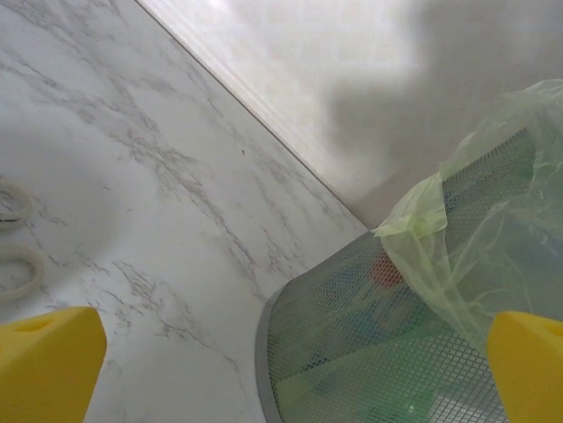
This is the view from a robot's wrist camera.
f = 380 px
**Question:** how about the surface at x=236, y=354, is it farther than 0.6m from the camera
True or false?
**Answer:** False

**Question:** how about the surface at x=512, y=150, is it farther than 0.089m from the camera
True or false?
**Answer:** True

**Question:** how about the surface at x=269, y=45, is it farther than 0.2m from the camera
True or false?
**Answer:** True

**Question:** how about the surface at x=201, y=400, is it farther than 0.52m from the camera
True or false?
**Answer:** False

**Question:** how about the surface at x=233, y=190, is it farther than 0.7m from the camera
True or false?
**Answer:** False

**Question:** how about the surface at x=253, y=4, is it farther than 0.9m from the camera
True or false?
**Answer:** False

